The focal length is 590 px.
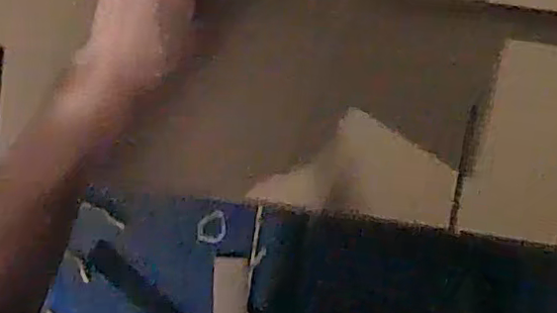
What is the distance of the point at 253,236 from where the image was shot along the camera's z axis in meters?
0.592

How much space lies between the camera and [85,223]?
599 millimetres

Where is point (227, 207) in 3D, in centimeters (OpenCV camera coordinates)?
(-5.3, 5.3, 59.4)

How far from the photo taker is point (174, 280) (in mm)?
602

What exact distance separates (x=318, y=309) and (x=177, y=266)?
0.151 metres

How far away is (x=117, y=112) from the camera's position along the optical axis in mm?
363

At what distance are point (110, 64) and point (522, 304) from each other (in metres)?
0.441

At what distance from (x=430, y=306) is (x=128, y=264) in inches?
12.25

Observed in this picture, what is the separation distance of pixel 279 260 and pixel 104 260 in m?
0.185

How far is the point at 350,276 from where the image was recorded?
580mm

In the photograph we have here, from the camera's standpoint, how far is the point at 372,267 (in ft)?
1.895

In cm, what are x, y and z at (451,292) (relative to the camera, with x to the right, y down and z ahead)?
(16.7, 13.3, 56.5)

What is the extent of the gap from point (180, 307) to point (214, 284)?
4.4 centimetres

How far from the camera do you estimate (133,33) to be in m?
0.346

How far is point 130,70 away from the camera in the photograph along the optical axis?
353 millimetres

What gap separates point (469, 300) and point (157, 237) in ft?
1.042

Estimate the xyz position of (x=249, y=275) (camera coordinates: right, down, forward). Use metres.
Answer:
(-0.030, 0.123, 0.593)

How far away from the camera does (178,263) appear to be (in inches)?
23.66
